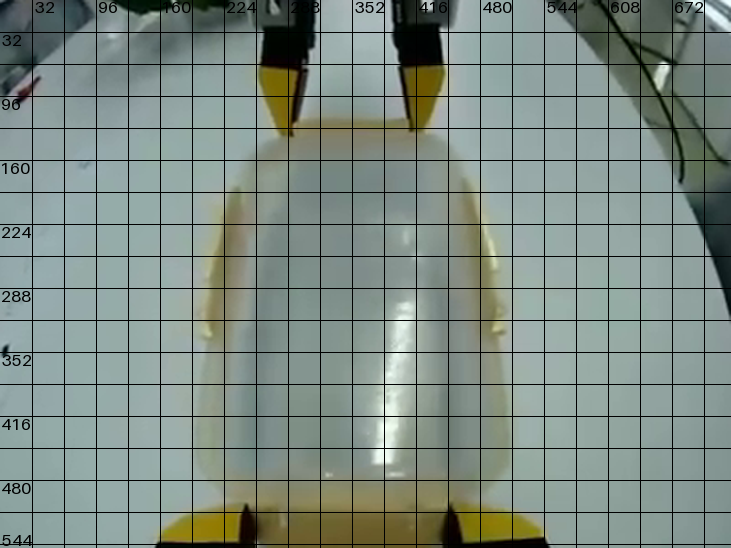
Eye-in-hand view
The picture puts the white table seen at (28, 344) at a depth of 212 mm.
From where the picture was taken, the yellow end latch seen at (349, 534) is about 99 mm away.
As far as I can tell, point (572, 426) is 180 mm from the camera.
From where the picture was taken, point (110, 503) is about 158 mm away.
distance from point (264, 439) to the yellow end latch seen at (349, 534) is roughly 86 mm
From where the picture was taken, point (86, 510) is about 154 mm away.
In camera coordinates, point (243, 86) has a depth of 359 mm.
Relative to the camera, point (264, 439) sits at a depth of 173 mm.
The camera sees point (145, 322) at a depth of 219 mm.
